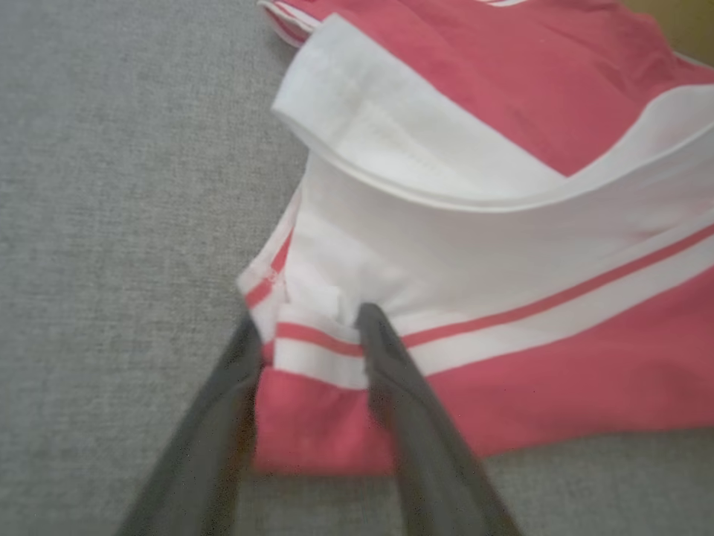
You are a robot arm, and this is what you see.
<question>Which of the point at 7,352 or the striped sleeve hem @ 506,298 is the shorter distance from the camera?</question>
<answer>Between the point at 7,352 and the striped sleeve hem @ 506,298, the lens is nearest to the point at 7,352.</answer>
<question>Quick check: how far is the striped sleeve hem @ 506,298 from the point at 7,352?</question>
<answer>In the real scene, the striped sleeve hem @ 506,298 and the point at 7,352 are separated by 13.8 centimeters, point to point.</answer>
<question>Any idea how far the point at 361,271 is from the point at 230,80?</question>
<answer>Taking depth into account, the point at 361,271 and the point at 230,80 are 9.1 centimeters apart.</answer>
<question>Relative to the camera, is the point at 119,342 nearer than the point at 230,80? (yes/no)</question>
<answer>yes</answer>
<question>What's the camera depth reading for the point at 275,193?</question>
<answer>Seen from the camera, the point at 275,193 lies at a depth of 11.7 centimeters.</answer>
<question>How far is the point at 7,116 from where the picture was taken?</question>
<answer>The camera is separated from the point at 7,116 by 10.0 centimeters.</answer>
